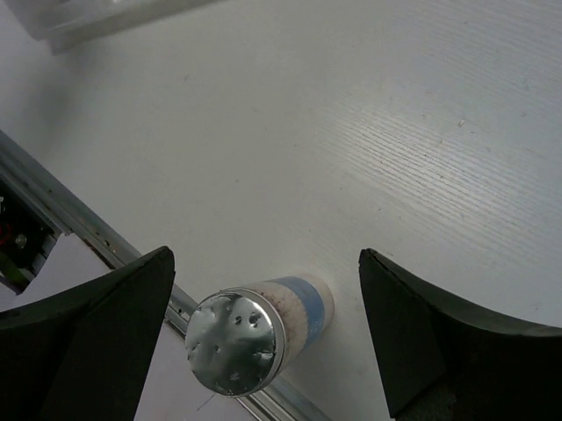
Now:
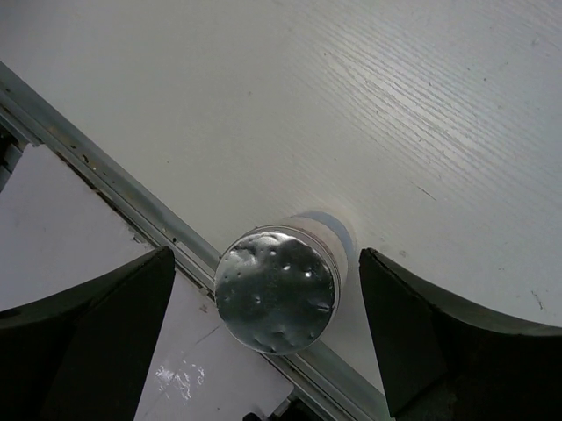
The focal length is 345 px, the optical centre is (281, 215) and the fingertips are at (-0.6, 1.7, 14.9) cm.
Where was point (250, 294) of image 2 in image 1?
[212, 345]
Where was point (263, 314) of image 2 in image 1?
[222, 361]
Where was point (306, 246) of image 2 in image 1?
[253, 304]
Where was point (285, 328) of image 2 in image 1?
[239, 373]
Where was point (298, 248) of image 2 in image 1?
[246, 305]
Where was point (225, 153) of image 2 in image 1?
[219, 232]
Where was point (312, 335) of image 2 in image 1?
[260, 379]
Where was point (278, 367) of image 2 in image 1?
out of view
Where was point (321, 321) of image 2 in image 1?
[266, 366]
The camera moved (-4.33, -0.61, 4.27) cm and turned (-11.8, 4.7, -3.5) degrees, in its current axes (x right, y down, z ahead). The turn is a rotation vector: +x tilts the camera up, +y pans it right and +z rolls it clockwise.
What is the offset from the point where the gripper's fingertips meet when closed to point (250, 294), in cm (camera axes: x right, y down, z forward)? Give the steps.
Same point in image 1: (212, 345)
Lens distortion: small
Corrected for the turn = (212, 345) rotated by (11.8, -4.7, 3.5) degrees = (181, 265)
Shift in x = 181 - 250 = -69 px
Pixels from centre = 181 - 281 = -100 px
Depth = (focal length * move right - pixels from centre * move ahead) / shift = (345 * (-4.33) - (-100) * 4.27) / (-69) = (-1493.85 - (-427)) / (-69) = -1066.85 / (-69) = 15.5 cm
Right of the camera = (x - centre x) * depth / focal length = (250 - 281) * 15.5 / 345 = -1.4 cm
Down from the camera = (y - centre y) * depth / focal length = (294 - 215) * 15.5 / 345 = 3.5 cm
Offset = (right, down, depth) - fingertips = (-1.4, 3.5, 15.5) - (-0.6, 1.7, 14.9) = (-0.8, 1.8, 0.6) cm
Would closing now pinch that exact spot? maybe
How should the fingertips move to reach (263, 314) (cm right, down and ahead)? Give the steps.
Same point in image 1: (222, 361)
Lens distortion: small
Corrected for the turn = (222, 361) rotated by (11.8, -4.7, 3.5) degrees = (191, 280)
Shift in x = 191 - 263 = -72 px
Pixels from centre = 191 - 281 = -90 px
Depth = (focal length * move right - pixels from centre * move ahead) / shift = (345 * (-4.33) - (-90) * 4.27) / (-72) = (-1493.85 - (-384.3)) / (-72) = -1109.55 / (-72) = 15.4 cm
Right of the camera = (x - centre x) * depth / focal length = (263 - 281) * 15.4 / 345 = -0.8 cm
Down from the camera = (y - centre y) * depth / focal length = (314 - 215) * 15.4 / 345 = 4.4 cm
Offset = (right, down, depth) - fingertips = (-0.8, 4.4, 15.4) - (-0.6, 1.7, 14.9) = (-0.2, 2.7, 0.5) cm
Would closing now pinch that exact spot? no
